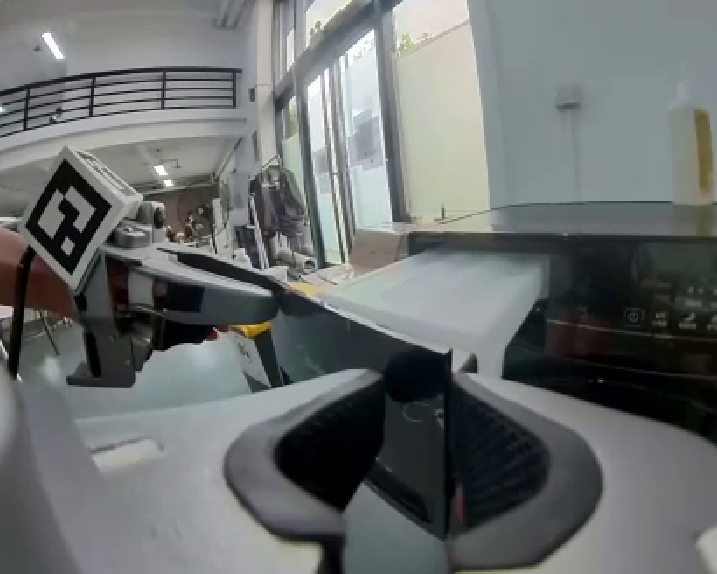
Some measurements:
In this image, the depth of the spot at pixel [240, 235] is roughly 4.26 m.
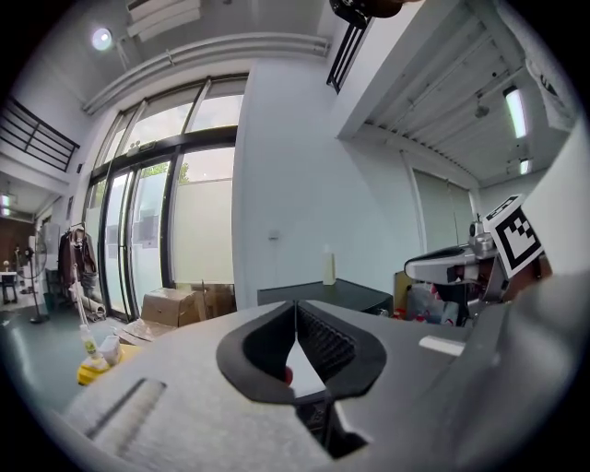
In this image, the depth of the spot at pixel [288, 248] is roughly 1.23 m.
